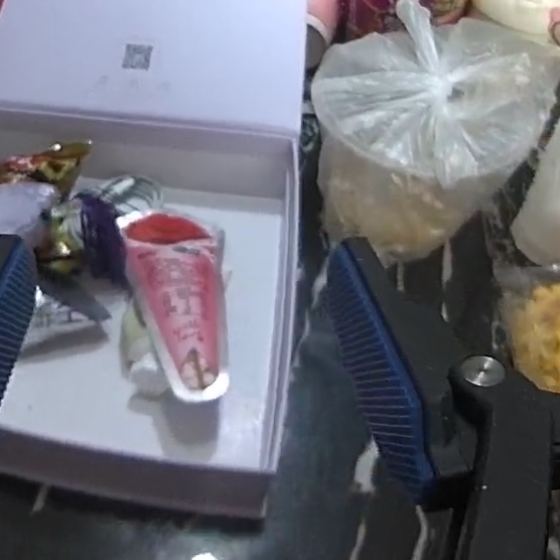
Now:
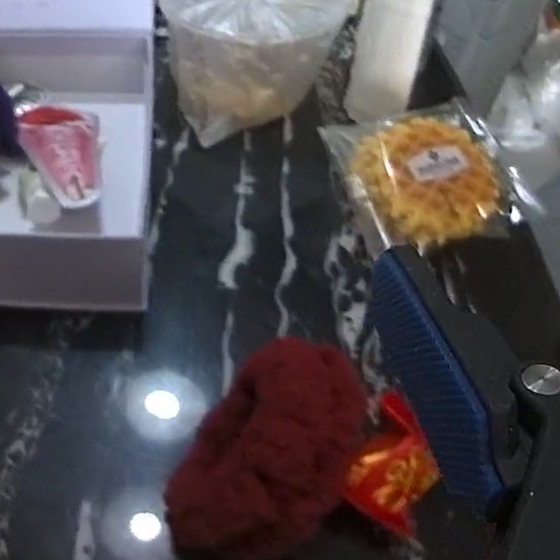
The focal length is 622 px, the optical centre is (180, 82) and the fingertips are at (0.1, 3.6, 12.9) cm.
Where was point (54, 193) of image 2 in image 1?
[167, 370]
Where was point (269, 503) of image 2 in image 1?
out of view
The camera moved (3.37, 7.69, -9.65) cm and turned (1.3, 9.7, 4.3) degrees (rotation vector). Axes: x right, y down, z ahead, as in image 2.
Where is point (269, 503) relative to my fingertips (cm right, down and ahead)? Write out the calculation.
Same point in image 1: out of view, so can't triangulate
Depth ≈ 19.4 cm
Right of the camera ≈ 3.3 cm
Down from the camera ≈ 15.9 cm
Offset = (right, down, depth) - fingertips = (3.3, 15.9, 19.4) - (0.1, 3.6, 12.9) = (3.2, 12.3, 6.5) cm
Between the fingers? no
